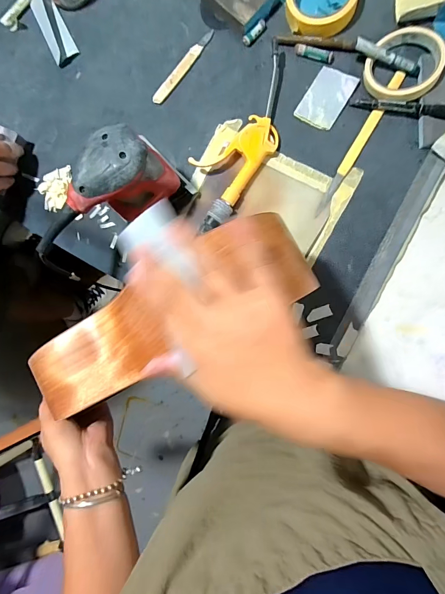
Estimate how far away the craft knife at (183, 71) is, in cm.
48.1
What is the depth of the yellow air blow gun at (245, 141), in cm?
45.9
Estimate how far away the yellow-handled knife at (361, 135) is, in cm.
44.6
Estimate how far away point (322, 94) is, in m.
0.447
